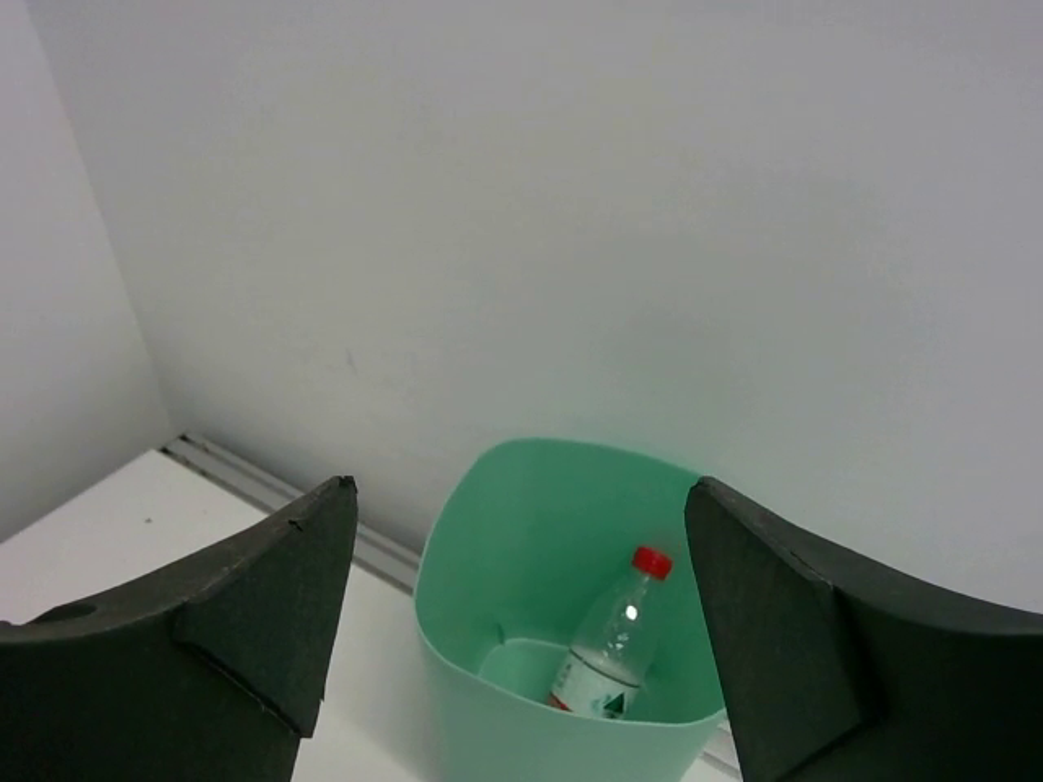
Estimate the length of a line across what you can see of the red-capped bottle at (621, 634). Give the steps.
Actual span ≈ 6.2 cm
Edge pixels: (583, 617), (654, 650)
Span in pixels = √((654 - 583)² + (650 - 617)²) = 78 px
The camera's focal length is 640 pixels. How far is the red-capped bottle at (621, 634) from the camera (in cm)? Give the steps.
Distance = focal length × actual span / span in pixels = 640 × 6.2 / 78 = 50.9 cm
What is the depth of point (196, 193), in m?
0.65
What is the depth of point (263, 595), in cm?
9.5
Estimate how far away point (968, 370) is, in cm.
37.8
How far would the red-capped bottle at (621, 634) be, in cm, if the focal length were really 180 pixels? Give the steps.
Distance = focal length × actual span / span in pixels = 180 × 6.2 / 78 = 14.3 cm
